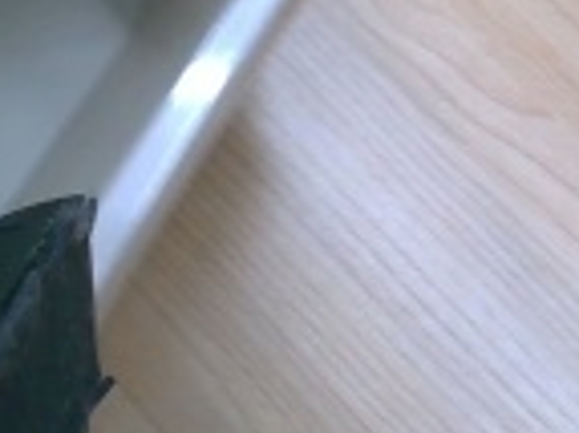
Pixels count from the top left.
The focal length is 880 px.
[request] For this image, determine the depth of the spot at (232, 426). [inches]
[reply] 6.8
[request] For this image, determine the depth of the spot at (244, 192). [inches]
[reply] 7.5
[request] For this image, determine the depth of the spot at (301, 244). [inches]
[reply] 7.4
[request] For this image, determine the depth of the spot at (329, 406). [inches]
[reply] 6.9
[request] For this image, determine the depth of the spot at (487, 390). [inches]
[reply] 7.1
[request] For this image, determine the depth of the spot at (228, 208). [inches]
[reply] 7.5
